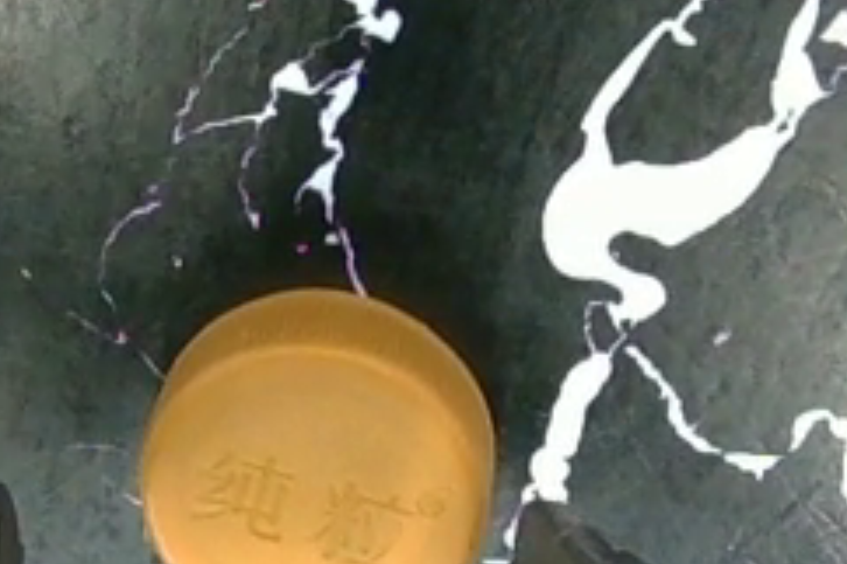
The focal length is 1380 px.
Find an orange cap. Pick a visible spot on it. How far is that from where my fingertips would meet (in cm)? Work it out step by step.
Where the fingertips would meet: pixel (252, 534), depth ≈ 14.9 cm
Orange cap: pixel (320, 446), depth ≈ 14.1 cm
Ahead = object depth - fingertip depth = 14.1 - 14.9 = -0.8 cm
Right of the fingertips ≈ 0.7 cm
Down from the fingertips ≈ -1.0 cm
Total distance = sqrt(ahead^2 + right^2 + down^2) = sqrt((-0.8)^2 + 0.7^2 + (-1.0)^2) = 1.5 cm
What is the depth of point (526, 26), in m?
0.139
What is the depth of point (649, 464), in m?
0.157
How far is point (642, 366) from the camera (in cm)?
15.3
